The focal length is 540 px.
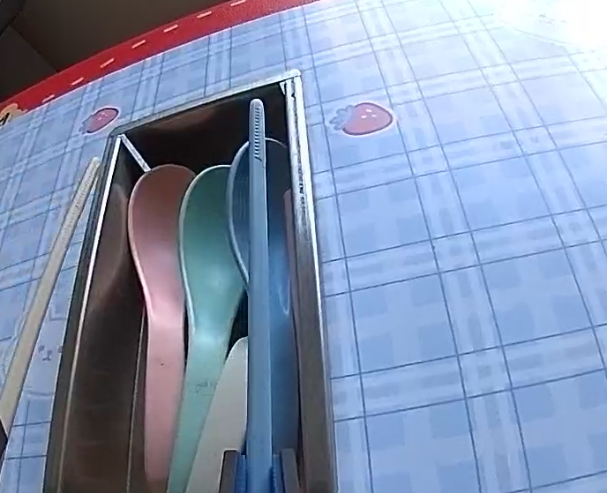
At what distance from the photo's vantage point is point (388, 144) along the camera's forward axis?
0.250m

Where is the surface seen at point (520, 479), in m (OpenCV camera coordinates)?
(0.070, 0.071, 0.151)

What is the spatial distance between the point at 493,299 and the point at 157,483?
0.451 feet

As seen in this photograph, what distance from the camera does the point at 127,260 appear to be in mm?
225

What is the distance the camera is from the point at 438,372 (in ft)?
0.592

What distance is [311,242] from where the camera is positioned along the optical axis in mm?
182

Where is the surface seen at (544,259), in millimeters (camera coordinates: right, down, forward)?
(92, 3, 193)

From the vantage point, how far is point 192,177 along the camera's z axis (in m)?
0.245

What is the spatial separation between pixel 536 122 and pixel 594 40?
84 millimetres

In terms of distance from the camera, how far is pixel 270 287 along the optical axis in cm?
17.5

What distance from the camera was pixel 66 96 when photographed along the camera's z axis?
38.4 centimetres

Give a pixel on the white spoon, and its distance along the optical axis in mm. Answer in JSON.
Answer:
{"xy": [215, 428], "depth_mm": 165}

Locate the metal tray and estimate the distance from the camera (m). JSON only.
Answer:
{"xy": [83, 304], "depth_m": 0.193}

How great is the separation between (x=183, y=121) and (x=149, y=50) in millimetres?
173

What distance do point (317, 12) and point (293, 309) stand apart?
24.5 centimetres

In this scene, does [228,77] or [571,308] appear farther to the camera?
[228,77]

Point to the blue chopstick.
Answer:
(257, 304)

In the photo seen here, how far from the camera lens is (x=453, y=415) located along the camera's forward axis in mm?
170

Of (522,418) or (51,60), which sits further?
(51,60)

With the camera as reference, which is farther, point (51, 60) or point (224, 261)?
point (51, 60)
